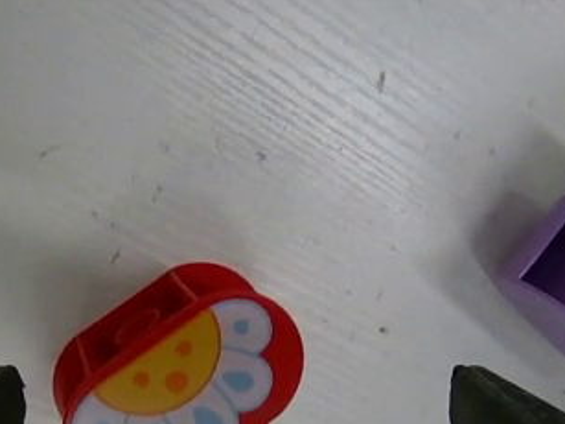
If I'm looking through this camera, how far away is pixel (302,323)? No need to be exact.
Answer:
approximately 21 centimetres
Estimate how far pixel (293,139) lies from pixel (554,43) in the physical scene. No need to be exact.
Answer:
approximately 9 centimetres
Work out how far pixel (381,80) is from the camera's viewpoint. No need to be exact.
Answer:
approximately 21 centimetres
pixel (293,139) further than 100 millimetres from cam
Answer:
yes
